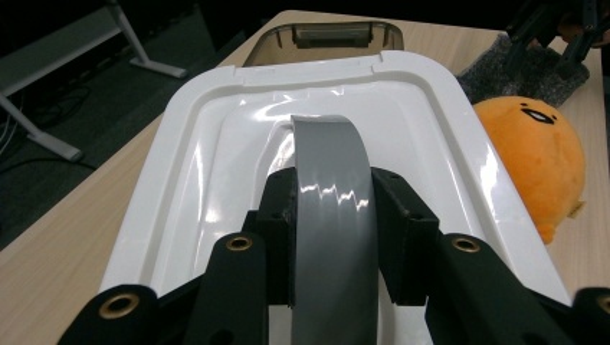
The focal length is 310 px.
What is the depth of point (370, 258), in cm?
8.7
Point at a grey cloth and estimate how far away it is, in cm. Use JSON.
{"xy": [538, 82], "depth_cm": 39.7}
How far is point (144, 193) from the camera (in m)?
0.17
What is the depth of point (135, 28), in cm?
225.9
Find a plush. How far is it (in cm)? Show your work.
Location: (534, 138)
Opposite edges: (512, 96), (573, 215)
Size in pixels = √((573 - 512)² + (215 - 96)²) = 134 px
Physical size ≈ 11.7 cm
Depth = focal length · physical size / size in pixels = 310 · 11.7 / 134 = 27.1 cm
